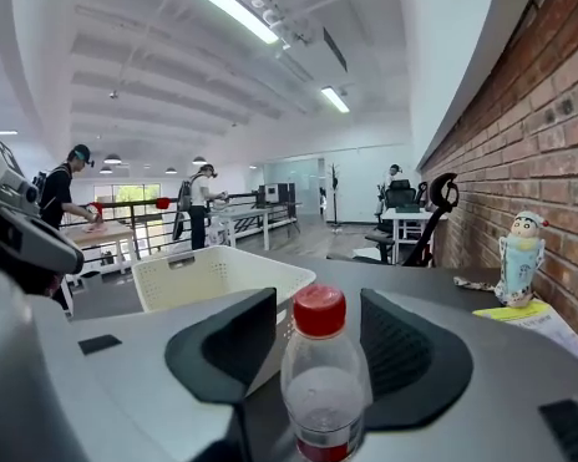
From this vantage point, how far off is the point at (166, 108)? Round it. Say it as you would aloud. Four hundred sixteen centimetres
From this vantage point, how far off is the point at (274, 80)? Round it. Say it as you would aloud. Three hundred twenty-eight centimetres
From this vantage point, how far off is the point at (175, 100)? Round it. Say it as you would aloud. Three hundred eighty-three centimetres
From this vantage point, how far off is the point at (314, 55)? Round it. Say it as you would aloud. One hundred seventy-four centimetres
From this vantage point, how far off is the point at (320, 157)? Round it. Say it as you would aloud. Five hundred fourteen centimetres
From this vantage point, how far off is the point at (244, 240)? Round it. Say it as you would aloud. Four hundred thirty-three centimetres
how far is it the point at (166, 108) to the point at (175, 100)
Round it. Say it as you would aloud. Fifty-eight centimetres
